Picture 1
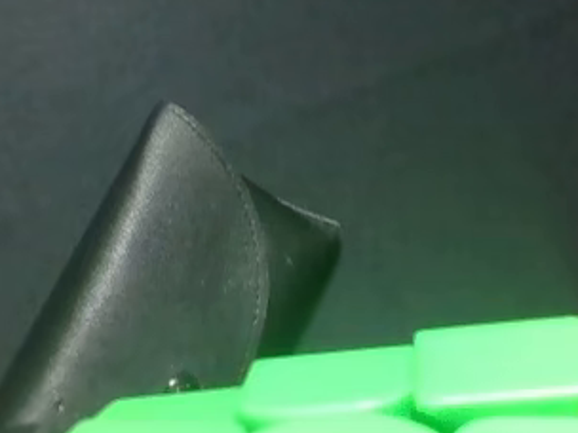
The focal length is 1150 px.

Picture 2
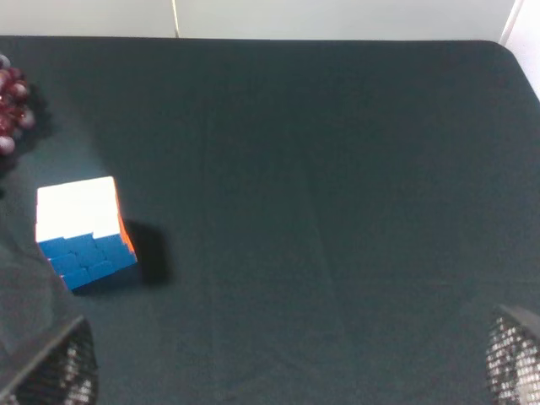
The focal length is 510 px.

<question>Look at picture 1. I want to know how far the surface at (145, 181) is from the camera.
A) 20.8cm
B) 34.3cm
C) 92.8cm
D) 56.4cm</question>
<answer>B</answer>
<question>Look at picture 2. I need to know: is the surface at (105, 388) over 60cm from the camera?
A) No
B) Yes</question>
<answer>A</answer>
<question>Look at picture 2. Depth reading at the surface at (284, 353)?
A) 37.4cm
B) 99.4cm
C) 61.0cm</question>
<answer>A</answer>
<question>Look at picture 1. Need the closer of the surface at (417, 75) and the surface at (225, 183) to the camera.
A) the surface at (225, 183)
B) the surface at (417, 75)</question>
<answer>A</answer>
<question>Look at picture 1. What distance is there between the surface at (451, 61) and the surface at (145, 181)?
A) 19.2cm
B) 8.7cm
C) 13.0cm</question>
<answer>C</answer>
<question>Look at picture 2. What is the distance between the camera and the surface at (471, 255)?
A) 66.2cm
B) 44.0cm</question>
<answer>B</answer>
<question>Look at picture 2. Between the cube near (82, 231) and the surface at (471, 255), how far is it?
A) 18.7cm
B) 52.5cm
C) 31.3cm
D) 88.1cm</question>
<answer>C</answer>
